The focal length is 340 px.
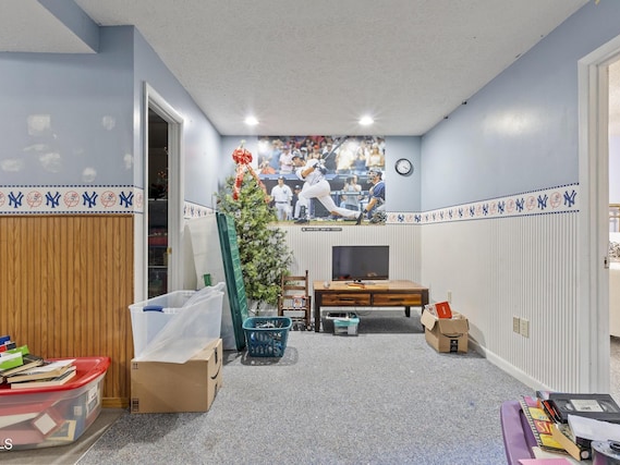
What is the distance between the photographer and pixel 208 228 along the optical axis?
127 inches

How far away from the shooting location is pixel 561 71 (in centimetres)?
223

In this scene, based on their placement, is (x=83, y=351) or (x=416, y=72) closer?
(x=83, y=351)

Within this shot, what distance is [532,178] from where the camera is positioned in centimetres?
250

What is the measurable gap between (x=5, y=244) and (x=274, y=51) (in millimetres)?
2244

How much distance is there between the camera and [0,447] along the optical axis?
1723mm

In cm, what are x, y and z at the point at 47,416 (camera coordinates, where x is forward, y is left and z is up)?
(175, 138, -97)

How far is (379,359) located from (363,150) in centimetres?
286

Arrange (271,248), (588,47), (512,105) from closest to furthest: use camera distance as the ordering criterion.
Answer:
(588,47)
(512,105)
(271,248)

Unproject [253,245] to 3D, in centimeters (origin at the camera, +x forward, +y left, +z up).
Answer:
(414, 70, -16)

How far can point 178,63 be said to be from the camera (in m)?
2.67

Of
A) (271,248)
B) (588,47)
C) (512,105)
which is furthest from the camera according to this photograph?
(271,248)

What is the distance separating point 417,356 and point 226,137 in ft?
11.8

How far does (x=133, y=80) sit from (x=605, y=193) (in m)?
3.00

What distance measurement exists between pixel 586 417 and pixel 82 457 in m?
2.17

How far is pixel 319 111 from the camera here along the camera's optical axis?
374 cm

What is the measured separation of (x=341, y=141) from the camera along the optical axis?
4712mm

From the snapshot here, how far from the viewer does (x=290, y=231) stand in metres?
4.66

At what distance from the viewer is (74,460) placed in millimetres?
1678

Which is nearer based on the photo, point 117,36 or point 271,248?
point 117,36

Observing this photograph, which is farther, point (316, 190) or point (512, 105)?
point (316, 190)

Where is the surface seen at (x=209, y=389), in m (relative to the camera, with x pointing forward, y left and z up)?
(2.17, 0.65, -1.01)

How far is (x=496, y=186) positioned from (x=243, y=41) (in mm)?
2359
